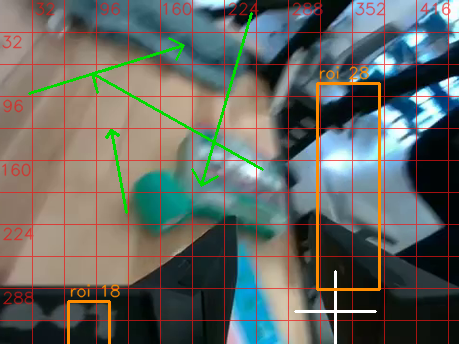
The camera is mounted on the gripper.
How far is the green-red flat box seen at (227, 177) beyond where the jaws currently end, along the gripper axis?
Approximately 260mm.
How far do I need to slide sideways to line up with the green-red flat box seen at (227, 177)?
Close to 38mm to the left.
